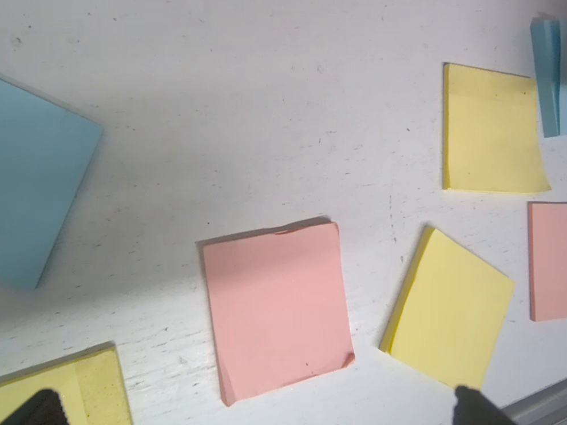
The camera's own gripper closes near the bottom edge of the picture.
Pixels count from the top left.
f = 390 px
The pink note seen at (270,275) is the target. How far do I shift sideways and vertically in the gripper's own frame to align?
Right 0.2 centimeters / down 4.2 centimeters.
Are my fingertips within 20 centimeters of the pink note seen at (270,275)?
Yes.
